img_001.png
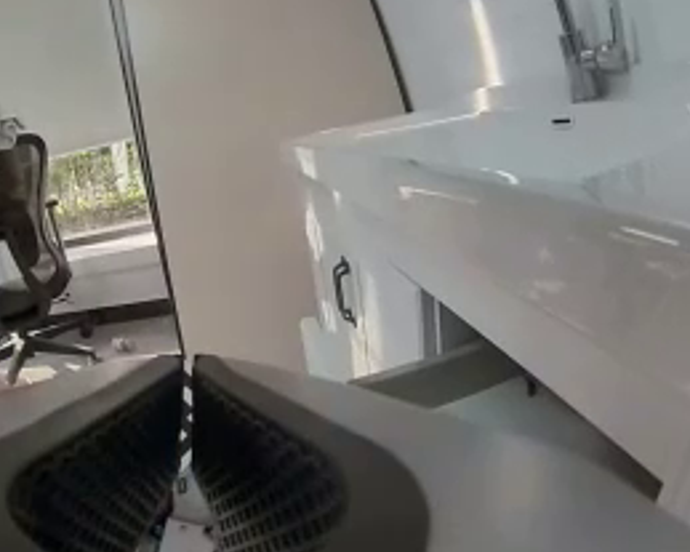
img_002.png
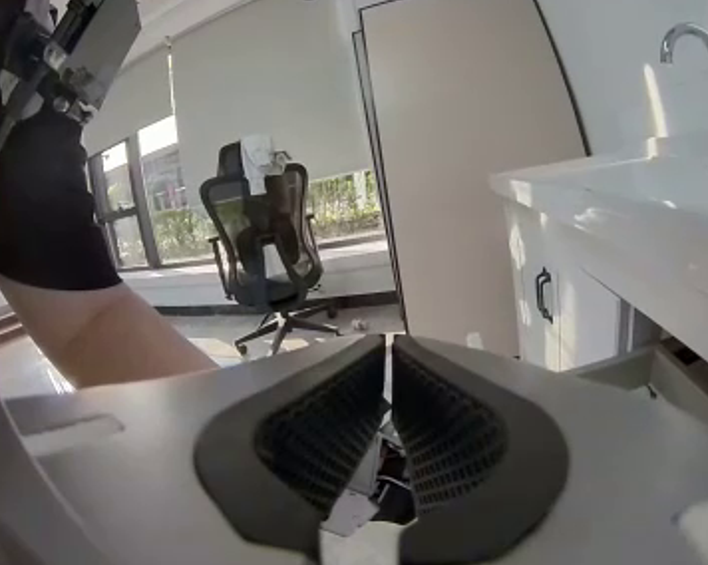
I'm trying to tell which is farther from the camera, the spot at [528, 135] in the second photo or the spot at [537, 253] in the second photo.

The spot at [528, 135] in the second photo

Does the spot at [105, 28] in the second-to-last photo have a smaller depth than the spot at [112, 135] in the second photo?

Yes

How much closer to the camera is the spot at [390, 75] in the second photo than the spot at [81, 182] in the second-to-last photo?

2.3 feet

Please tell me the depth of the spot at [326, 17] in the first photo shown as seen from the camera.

4.1 feet

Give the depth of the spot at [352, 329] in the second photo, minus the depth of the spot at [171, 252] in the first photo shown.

2.3 feet

